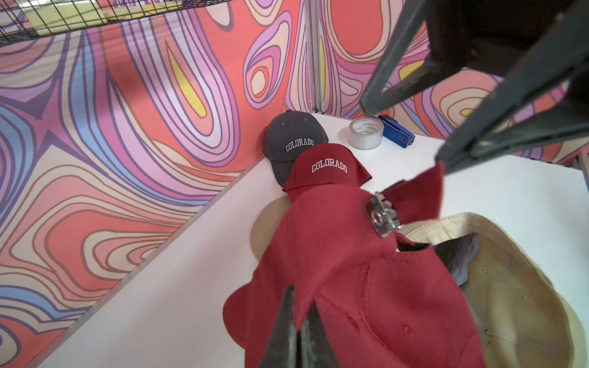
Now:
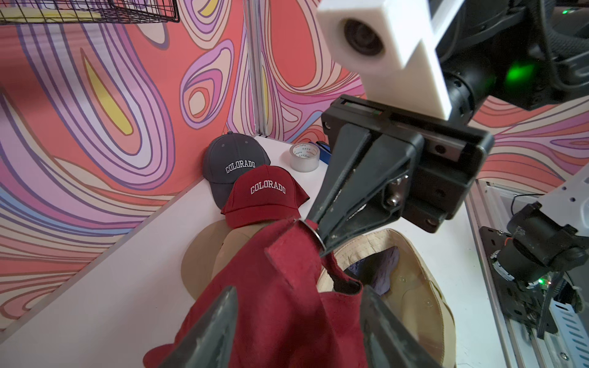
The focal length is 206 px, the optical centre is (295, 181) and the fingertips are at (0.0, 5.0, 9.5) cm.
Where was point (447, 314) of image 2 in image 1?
[567, 307]
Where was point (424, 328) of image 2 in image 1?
[524, 326]
